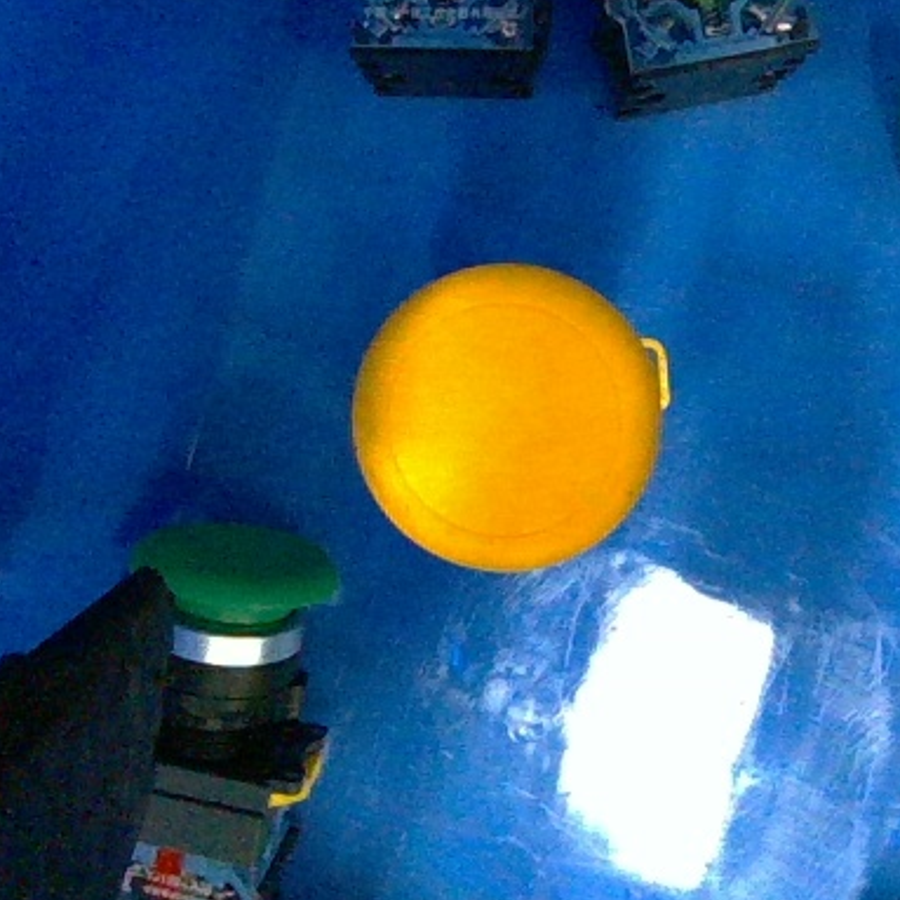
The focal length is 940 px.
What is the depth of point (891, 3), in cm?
18.3
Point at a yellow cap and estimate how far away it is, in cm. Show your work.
Pixel: (508, 395)
Edges: (477, 567), (537, 268)
Span in the image = sqrt((537 - 477)**2 + (567 - 268)**2) = 305 px
Physical span ~ 3.4 cm
Distance = focal length * physical span / span in the image = 940 * 3.4 / 305 = 10.5 cm
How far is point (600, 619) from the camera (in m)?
0.18
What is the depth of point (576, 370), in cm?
10.4
